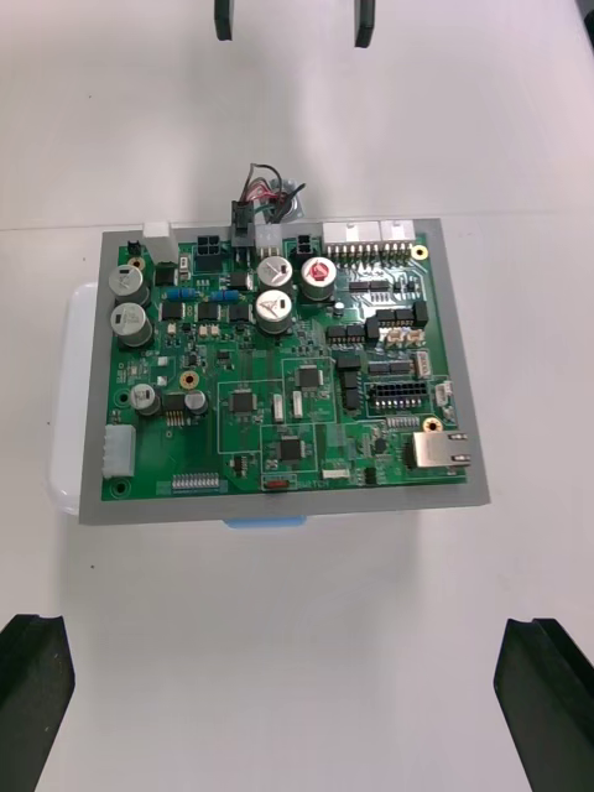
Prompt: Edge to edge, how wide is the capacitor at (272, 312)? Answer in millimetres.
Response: ~18 millimetres.

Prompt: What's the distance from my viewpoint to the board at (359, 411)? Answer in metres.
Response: ~0.241 metres.

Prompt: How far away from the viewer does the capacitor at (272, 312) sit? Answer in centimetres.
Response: ~24.0 centimetres.

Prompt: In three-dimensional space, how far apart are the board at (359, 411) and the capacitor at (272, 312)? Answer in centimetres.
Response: ~6.5 centimetres.

